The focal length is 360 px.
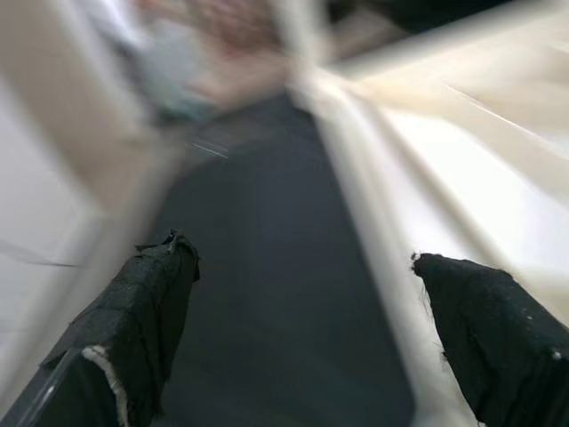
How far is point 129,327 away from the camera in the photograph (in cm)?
6.3

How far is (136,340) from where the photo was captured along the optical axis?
0.214 feet

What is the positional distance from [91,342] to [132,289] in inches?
0.51

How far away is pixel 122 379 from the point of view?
62 mm

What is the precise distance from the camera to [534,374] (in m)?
0.06

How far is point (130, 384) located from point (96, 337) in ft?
0.04

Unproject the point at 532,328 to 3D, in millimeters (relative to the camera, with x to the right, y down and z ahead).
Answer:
(42, 20, 62)

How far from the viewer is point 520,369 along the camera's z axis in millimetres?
63

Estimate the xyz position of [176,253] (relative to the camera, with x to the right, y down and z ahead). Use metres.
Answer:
(-0.027, 0.010, 0.088)

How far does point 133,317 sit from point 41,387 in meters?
0.02

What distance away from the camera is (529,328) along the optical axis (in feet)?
0.20

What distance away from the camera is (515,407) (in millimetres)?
64

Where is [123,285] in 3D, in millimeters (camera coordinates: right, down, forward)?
(-32, 14, 71)

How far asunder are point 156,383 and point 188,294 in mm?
24

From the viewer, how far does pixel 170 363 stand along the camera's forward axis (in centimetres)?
7.7

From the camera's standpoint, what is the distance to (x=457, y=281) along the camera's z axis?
0.271ft
